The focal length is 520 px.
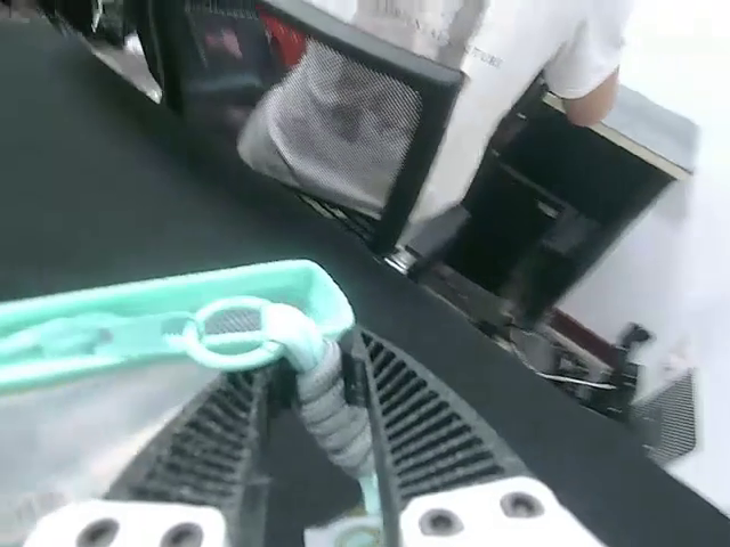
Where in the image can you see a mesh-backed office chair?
(341, 120)

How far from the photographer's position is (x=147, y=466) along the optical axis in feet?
0.271

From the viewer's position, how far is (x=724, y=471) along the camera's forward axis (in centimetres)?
91.5

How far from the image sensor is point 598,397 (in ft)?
4.289

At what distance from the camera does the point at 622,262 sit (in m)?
1.473

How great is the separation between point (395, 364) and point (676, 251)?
150.6 cm

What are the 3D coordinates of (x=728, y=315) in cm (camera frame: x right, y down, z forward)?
(85.3, 11.3, 119.6)

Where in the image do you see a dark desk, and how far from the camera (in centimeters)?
(558, 217), 139.7 centimeters

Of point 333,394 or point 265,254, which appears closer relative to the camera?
point 333,394

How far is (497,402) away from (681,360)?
1032mm

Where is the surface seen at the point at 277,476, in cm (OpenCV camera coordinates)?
(-5.2, 13.5, 33.3)

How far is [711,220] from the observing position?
4.252 ft

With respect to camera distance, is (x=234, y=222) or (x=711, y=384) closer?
(x=234, y=222)

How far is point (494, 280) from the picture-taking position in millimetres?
1587

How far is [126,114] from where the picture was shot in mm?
554

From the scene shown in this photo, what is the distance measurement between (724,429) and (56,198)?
3.785 feet

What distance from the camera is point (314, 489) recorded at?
1.099 feet

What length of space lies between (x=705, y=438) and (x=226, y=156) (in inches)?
40.75

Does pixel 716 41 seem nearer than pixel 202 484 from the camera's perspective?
No
